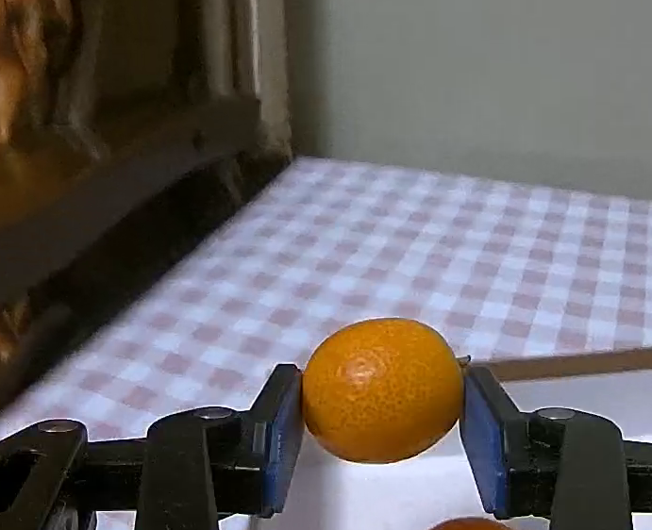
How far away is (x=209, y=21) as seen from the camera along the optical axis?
567 millimetres

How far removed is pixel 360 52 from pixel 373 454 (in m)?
0.51

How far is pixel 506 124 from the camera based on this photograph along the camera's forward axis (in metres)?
0.57

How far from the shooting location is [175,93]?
543mm

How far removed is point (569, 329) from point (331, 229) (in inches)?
7.21

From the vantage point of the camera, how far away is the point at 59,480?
0.277 ft

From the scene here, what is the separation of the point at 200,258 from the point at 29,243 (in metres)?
0.12

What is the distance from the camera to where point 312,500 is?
25.7cm

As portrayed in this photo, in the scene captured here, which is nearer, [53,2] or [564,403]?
[564,403]

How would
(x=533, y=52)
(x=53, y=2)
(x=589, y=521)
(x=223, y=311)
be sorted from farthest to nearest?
1. (x=533, y=52)
2. (x=53, y=2)
3. (x=223, y=311)
4. (x=589, y=521)

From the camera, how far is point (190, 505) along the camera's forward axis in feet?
0.27

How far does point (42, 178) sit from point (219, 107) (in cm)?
16.6

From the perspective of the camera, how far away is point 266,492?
0.10 metres

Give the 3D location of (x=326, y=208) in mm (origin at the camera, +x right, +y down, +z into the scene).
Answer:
(1, -40, 510)

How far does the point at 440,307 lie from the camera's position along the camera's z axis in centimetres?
38.4

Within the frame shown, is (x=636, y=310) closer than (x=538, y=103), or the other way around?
(x=636, y=310)

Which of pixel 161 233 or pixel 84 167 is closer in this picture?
pixel 84 167

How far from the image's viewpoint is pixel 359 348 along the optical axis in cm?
14.3

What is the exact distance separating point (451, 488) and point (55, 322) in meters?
0.33

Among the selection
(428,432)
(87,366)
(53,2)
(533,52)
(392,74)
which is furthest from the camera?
(392,74)

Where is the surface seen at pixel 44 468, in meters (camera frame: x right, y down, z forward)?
(-0.038, 0.027, 0.087)

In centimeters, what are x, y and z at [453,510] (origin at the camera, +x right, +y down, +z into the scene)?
(4.6, 9.3, 25.1)

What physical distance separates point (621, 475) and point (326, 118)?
0.58m
